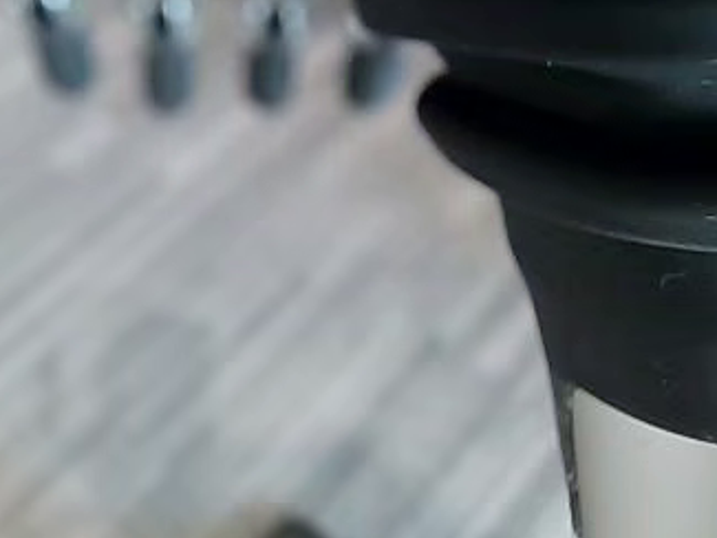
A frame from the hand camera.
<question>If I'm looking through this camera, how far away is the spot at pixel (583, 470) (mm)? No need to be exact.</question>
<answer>79mm</answer>
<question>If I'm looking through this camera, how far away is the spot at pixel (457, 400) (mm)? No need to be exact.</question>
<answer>645mm</answer>
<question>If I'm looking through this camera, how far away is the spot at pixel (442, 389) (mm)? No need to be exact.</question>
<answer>644mm</answer>
